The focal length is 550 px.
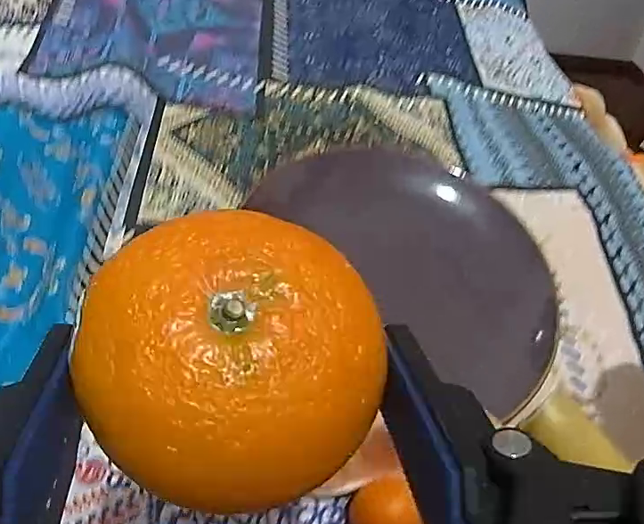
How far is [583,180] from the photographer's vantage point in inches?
16.58

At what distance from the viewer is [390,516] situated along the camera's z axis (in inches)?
8.06

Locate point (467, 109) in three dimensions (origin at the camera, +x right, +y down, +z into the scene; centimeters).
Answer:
(13.3, -13.2, 46.5)

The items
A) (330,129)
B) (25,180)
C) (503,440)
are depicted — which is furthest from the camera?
(330,129)

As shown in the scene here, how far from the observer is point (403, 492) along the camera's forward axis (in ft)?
0.694

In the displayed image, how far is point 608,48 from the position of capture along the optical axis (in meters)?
1.913

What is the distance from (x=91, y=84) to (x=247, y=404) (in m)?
0.327

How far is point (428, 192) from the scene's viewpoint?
0.350 meters

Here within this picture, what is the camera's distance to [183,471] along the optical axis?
84 mm

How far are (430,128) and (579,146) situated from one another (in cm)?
15.3

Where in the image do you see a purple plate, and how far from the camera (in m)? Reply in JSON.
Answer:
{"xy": [444, 278], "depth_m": 0.322}

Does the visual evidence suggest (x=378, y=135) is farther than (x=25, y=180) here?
Yes

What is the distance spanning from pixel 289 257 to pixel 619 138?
614 millimetres

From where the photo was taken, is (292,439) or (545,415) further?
(545,415)

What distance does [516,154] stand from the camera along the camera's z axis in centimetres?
43.3

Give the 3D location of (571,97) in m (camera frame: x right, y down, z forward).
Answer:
(0.273, -0.164, 0.525)

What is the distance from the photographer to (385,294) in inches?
12.07

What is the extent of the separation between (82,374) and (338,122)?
0.354 meters
